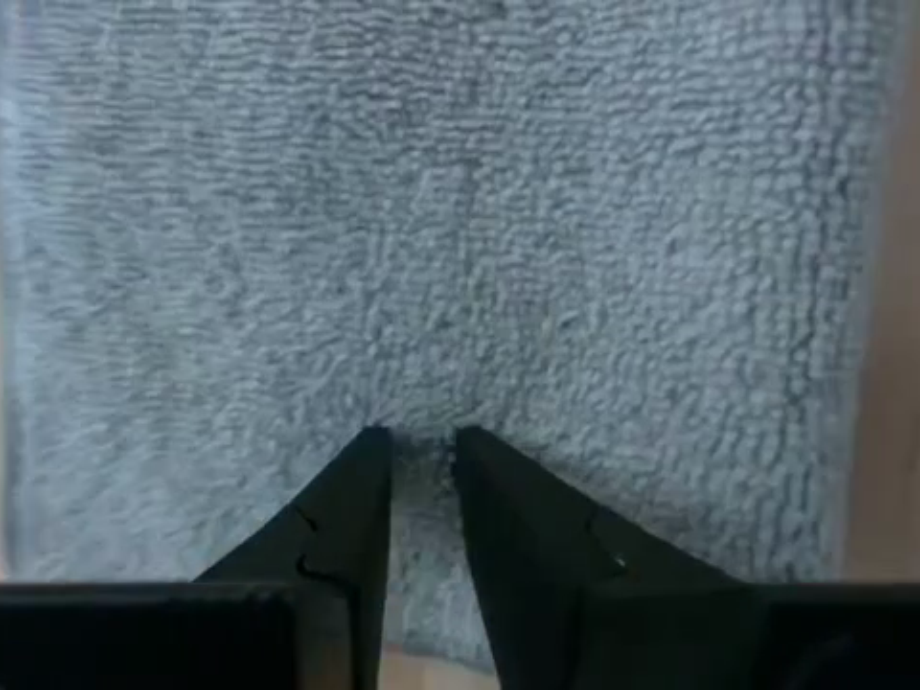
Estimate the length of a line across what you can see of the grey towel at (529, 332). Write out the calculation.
Real span: about 15.2 cm
Endpoints: (6, 332), (861, 332)
Span in the image = 861 - 6 = 855 px
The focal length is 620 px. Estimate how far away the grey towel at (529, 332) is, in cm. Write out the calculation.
Distance = focal length * real span / span in the image = 620 * 15.2 / 855 = 11.0 cm
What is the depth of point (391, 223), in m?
0.106
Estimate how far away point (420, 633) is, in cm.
11.5
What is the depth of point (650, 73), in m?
0.094
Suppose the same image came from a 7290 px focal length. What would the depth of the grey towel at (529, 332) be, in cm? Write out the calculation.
Distance = focal length * real span / span in the image = 7290 * 15.2 / 855 = 129.6 cm
